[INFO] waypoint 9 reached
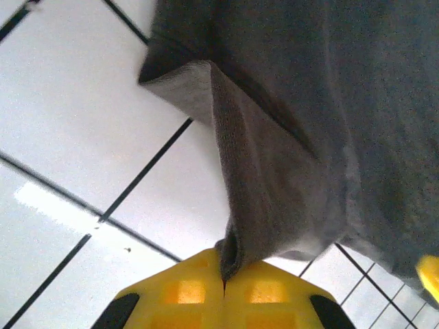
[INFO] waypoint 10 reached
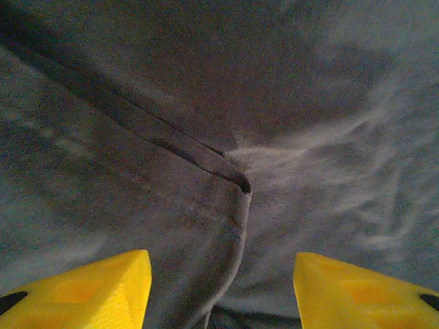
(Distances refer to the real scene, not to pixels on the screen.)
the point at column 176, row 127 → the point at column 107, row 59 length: 4.4 cm
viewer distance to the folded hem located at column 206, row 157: 14.1 cm
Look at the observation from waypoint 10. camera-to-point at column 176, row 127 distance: 13.6 cm
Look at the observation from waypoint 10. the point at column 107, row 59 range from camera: 12.4 cm
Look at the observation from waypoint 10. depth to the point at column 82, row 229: 13.6 cm
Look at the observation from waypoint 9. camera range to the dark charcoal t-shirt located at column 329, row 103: 22.4 cm
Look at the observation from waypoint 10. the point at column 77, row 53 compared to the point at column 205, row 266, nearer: the point at column 77, row 53
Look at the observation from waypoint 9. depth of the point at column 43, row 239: 16.4 cm
